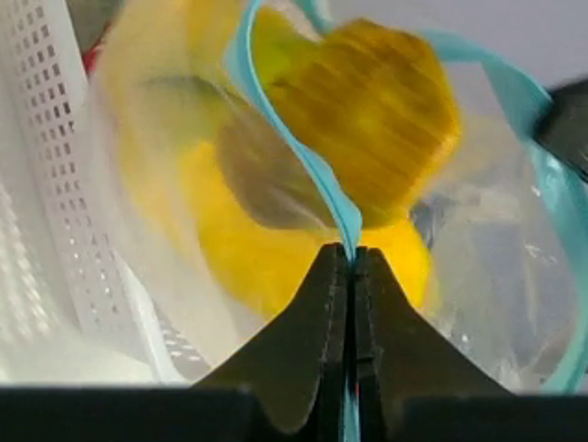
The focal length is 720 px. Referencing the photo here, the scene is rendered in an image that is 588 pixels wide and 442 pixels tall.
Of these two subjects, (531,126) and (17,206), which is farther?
(17,206)

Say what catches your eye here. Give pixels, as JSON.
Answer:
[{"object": "zipper", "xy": [324, 198]}]

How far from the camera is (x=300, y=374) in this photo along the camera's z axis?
0.268 ft

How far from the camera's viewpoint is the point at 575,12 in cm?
71.9

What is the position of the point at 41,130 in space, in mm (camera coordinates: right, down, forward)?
(-143, -52, 424)

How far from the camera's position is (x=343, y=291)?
0.372 ft

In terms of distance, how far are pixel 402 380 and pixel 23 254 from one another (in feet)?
1.34

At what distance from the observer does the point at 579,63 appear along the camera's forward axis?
748mm

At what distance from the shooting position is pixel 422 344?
0.297 ft

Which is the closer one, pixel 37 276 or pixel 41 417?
pixel 41 417

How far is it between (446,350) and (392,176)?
0.240ft

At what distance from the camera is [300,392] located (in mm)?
75

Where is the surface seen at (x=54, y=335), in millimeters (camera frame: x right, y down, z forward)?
(-145, 69, 462)

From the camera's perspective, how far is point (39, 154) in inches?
17.25

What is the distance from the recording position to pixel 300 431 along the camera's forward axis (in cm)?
4.2

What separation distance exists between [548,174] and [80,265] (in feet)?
1.08

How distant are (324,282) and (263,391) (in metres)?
0.04

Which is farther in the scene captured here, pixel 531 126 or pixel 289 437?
pixel 531 126
